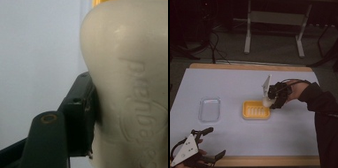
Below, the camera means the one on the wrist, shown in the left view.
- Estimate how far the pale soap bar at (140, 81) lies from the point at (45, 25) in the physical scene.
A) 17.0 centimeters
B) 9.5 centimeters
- A
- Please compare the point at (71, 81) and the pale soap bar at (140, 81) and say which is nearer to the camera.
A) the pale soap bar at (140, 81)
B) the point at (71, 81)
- A
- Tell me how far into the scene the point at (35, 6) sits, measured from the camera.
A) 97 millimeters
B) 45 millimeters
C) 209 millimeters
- C
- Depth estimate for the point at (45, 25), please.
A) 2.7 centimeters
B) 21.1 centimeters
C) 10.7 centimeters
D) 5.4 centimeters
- B
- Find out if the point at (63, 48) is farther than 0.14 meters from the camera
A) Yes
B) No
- A
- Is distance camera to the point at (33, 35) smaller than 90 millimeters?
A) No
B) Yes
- A
